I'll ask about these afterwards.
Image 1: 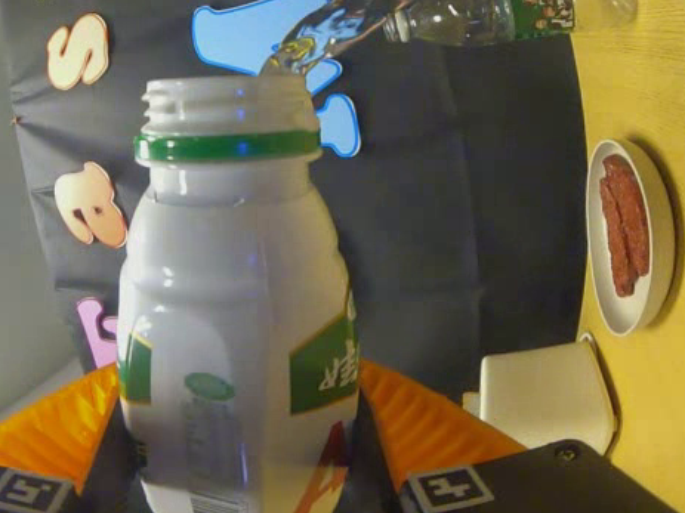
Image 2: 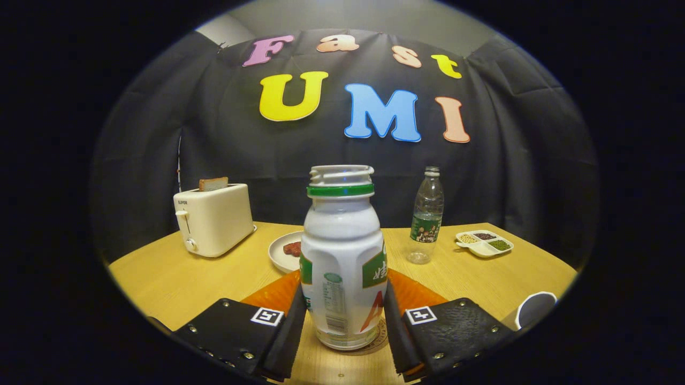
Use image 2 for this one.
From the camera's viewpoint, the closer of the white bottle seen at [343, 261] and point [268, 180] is the white bottle seen at [343, 261].
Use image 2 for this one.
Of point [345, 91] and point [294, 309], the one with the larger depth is point [345, 91].
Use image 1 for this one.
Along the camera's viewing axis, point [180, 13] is 79.2 centimeters out.
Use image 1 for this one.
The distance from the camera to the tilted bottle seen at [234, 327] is 8.9 centimeters.
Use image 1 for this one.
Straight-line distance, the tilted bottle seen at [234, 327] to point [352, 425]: 5.1 centimeters.
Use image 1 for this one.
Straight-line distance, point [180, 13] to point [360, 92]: 41.9 centimeters.
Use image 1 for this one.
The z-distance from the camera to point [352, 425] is 11.9 centimeters.
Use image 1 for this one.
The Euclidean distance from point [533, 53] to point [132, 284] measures 73.2 centimeters.
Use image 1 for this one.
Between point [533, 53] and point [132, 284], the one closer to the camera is point [132, 284].
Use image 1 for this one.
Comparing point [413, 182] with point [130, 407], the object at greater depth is point [413, 182].
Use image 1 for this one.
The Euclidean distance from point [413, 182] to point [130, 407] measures 72.3 centimeters.
